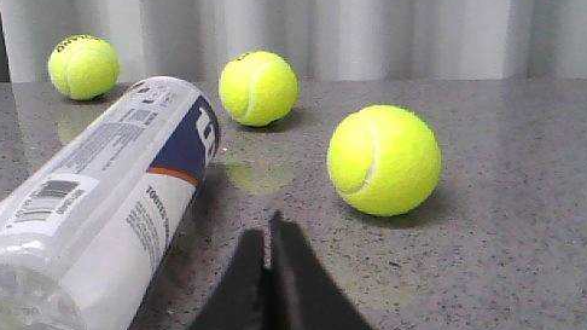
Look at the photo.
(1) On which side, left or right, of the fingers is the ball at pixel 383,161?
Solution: The ball at pixel 383,161? right.
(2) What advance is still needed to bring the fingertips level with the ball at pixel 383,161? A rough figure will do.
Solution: 20 cm or so.
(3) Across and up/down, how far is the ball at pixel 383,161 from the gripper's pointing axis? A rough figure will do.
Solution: Move the gripper 6 cm to the right and 7 cm down.
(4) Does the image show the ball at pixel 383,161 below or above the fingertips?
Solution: In the image, the ball at pixel 383,161 is above the fingertips.
